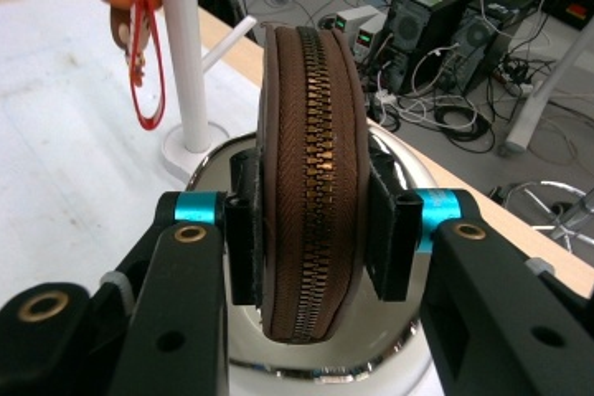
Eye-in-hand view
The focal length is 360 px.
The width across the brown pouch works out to 2.8 cm.
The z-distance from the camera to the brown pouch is 9.3 cm.
